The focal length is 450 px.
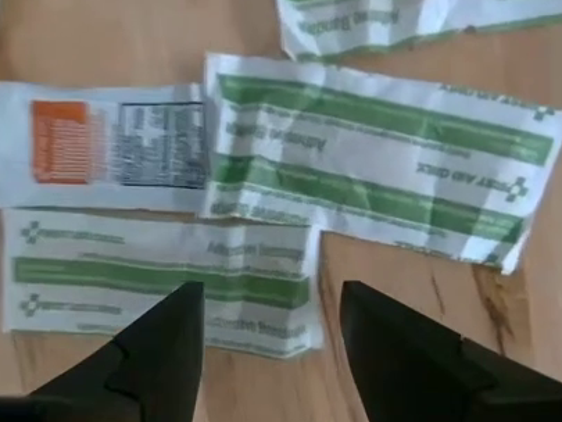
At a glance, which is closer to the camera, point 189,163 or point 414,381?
point 414,381

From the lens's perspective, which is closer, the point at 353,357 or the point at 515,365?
the point at 515,365

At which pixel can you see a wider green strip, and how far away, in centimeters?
(380, 153), 11.2 centimeters

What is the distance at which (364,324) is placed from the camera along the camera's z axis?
0.091 m

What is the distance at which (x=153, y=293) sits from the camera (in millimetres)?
115

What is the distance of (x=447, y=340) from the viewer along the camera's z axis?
0.076 meters

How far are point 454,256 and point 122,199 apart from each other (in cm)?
8.4

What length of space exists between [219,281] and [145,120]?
0.147 feet

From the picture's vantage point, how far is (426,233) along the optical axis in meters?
0.114

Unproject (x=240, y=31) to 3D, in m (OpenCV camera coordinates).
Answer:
(-0.010, -0.043, 0.108)

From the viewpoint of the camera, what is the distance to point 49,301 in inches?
4.51

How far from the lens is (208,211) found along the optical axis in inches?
4.41

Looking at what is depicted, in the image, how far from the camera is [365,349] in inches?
3.61

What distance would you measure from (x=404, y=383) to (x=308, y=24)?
8.0 centimetres

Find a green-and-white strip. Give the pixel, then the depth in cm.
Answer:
[160,283], 11.4 cm

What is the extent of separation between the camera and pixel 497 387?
2.40 inches

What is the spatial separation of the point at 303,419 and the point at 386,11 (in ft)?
0.342

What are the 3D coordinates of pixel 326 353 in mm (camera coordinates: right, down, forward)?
(12, 37, 118)
